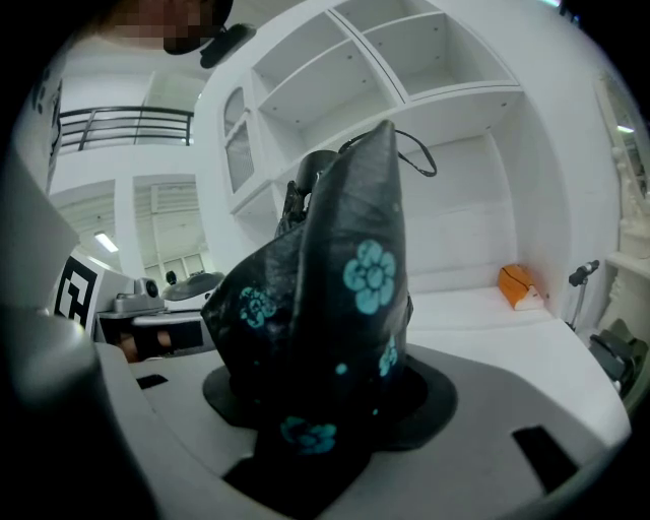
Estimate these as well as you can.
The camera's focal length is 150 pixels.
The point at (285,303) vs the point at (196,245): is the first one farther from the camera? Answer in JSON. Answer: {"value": false}
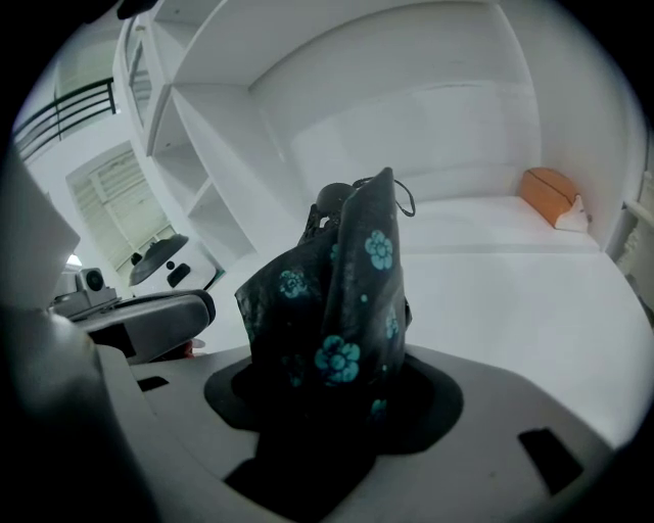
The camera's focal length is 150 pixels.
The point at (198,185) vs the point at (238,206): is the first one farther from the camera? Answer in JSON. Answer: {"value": true}
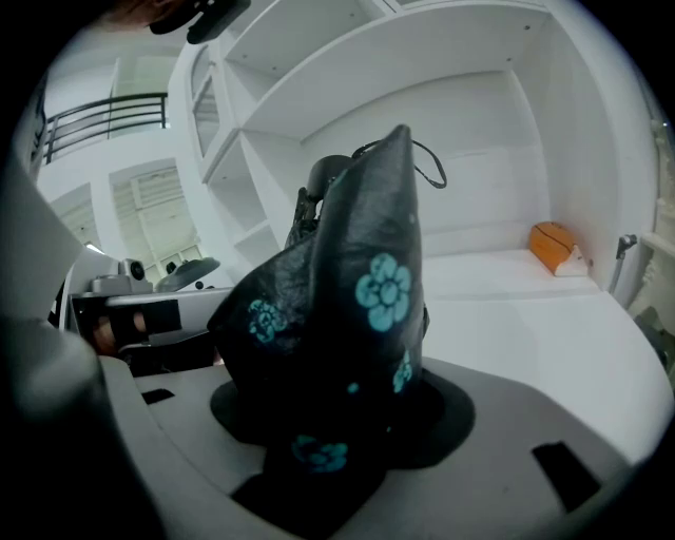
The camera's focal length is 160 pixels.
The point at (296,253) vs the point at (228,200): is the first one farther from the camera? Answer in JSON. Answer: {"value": false}
